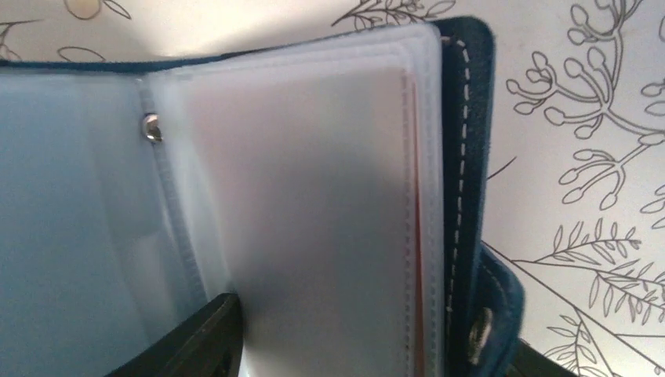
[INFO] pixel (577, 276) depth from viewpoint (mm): 93
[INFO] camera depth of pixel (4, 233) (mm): 86
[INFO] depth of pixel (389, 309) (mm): 88
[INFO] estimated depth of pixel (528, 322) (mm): 98
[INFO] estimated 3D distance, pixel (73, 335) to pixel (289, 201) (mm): 77
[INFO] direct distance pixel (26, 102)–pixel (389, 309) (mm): 103
